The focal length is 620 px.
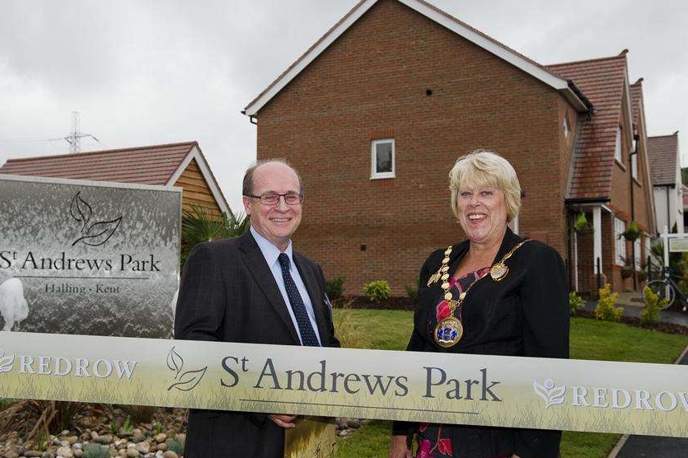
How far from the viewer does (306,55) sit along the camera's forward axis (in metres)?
19.6

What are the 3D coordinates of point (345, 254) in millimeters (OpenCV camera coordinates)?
(53, 792, 18995)

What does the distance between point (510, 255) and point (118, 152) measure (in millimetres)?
22665

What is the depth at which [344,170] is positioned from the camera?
19.2 meters

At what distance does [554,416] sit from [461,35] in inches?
671

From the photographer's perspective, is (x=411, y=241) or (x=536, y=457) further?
(x=411, y=241)

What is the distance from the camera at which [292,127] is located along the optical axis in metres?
20.0

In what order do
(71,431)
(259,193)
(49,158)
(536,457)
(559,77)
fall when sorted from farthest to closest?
1. (49,158)
2. (559,77)
3. (71,431)
4. (259,193)
5. (536,457)

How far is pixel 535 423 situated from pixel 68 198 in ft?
18.0

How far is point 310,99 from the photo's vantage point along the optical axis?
19790mm

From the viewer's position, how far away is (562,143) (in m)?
17.0

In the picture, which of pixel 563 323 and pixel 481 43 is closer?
pixel 563 323

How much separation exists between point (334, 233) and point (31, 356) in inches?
654

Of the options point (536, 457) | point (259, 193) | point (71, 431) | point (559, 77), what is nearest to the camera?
point (536, 457)

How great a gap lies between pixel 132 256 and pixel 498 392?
5.06 m

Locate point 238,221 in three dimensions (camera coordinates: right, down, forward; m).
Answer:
(-1.52, -0.10, 9.07)

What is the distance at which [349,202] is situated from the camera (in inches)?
752

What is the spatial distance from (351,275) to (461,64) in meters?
6.94

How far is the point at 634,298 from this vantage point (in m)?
19.0

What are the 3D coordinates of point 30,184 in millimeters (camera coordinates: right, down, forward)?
(-3117, -445, 6314)

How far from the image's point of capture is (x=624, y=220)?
22.1m

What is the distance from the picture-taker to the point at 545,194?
1663cm

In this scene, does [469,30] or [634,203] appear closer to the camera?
[469,30]
